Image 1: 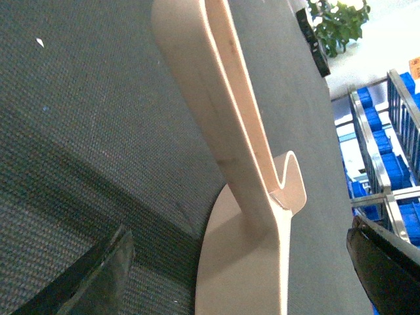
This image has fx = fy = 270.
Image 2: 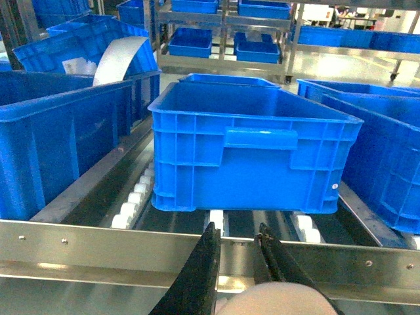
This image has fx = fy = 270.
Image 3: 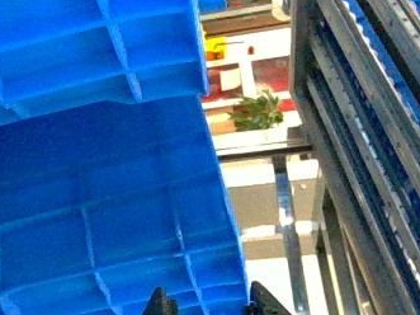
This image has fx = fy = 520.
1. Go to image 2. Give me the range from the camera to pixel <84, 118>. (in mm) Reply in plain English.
481 mm, roughly.
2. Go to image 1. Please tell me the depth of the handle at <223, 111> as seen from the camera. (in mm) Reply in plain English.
It's 85 mm away.
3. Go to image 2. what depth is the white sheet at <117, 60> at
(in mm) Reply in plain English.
Depth: 679 mm.
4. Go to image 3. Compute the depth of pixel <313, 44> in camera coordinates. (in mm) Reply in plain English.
It's 1268 mm away.
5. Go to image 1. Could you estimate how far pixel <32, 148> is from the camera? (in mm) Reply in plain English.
113 mm, roughly.
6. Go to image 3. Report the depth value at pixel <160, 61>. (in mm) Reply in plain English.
Estimated at 186 mm.
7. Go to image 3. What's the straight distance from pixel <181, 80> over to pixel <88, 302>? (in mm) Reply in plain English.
Approximately 143 mm.
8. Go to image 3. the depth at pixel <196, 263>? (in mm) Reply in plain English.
The depth is 275 mm.
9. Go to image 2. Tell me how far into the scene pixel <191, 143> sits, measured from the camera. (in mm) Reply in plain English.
I'd say 372 mm.
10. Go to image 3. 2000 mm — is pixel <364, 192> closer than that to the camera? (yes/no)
yes
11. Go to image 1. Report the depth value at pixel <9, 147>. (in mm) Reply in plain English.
Depth: 107 mm.
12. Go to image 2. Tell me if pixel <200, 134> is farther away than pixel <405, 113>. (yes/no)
no
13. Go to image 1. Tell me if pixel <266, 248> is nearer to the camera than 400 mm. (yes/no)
yes
